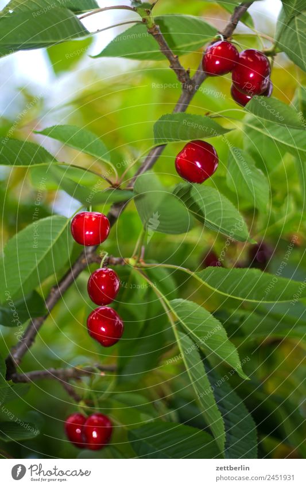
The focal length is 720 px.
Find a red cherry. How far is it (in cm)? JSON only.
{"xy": [251, 72], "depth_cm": 35.8}
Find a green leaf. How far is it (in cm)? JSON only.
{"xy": [173, 33], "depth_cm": 40.9}
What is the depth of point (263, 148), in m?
0.47
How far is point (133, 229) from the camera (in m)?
0.48
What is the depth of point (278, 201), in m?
0.51
